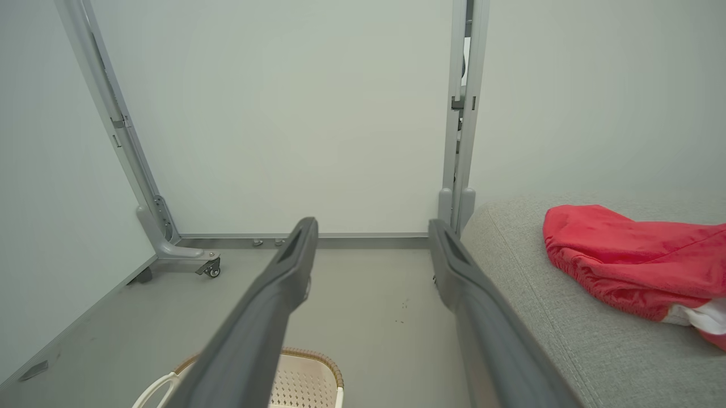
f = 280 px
Measured point to point, the seat at pixel 539,306 and the spot at 374,213 are 24.4 inches apart.
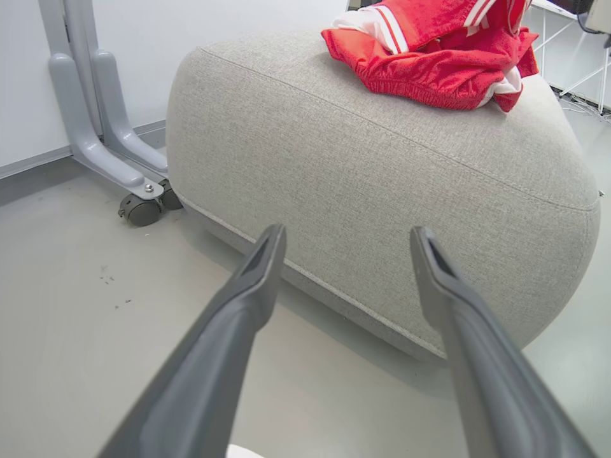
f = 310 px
Measured point to point, the clothing at pixel 440,57 and the spot at 270,259 are 11.6 inches apart.
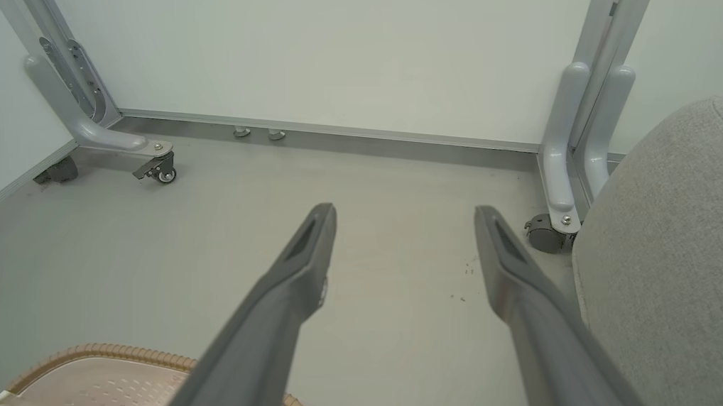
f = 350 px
Measured point to point, the grey seat at pixel 719,250 and the spot at 496,145 are 18.7 inches apart.
